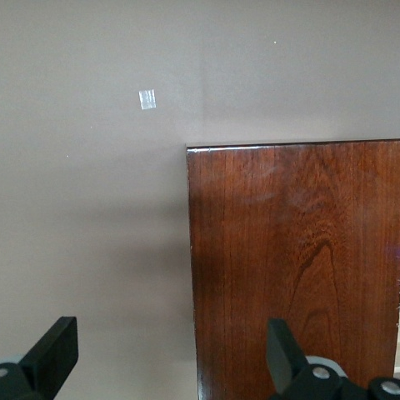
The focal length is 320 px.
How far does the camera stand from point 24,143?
53.5 cm

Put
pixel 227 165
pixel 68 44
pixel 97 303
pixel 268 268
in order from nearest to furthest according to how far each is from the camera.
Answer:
pixel 227 165, pixel 268 268, pixel 68 44, pixel 97 303

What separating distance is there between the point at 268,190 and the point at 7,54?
467mm

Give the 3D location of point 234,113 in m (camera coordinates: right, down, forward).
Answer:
(0.058, -0.145, 0.547)

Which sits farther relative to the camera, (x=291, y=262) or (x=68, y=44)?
(x=68, y=44)

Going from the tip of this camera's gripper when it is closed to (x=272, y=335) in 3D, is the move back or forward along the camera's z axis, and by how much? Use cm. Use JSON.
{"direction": "back", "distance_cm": 2.4}

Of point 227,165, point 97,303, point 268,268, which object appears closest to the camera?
point 227,165

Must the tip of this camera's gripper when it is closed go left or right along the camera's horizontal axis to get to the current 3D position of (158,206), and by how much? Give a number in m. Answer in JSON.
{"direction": "left", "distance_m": 0.061}

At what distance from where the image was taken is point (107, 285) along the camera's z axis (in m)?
0.59

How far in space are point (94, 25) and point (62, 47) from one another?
6.3cm

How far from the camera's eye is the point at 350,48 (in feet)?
1.76

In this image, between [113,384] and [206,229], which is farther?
[113,384]

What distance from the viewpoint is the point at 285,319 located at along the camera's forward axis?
15.45 inches

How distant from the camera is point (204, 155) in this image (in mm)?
349

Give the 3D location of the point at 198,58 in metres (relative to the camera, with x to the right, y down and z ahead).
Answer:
(-0.002, -0.231, 0.527)

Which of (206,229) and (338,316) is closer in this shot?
(206,229)

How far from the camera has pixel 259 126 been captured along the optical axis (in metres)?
0.55

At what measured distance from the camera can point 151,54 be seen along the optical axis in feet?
1.71

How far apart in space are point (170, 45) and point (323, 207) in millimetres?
354

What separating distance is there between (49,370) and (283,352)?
0.294 feet

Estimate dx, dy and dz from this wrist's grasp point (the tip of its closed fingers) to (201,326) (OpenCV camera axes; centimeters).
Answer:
(1.5, 8.8, 22.4)

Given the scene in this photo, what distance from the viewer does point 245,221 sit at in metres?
0.37

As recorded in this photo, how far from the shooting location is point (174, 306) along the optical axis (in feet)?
1.99

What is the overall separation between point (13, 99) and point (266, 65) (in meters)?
0.42

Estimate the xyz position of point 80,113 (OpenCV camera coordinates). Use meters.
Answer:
(-0.199, -0.144, 0.532)

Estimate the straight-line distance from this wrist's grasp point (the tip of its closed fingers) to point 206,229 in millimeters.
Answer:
205

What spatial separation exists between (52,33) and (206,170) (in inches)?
14.55
